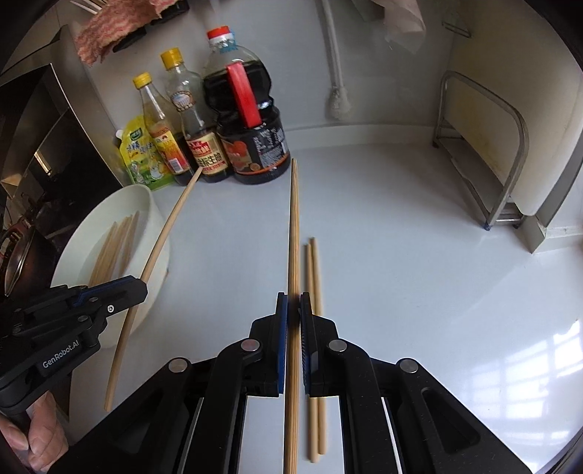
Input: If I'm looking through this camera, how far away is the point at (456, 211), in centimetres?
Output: 26.1 centimetres
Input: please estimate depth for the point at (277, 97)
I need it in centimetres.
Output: 34.4 centimetres
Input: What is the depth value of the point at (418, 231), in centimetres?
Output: 25.5 centimetres
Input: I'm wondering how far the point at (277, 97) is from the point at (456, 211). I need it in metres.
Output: 0.340 metres
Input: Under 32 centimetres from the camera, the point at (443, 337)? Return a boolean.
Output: True
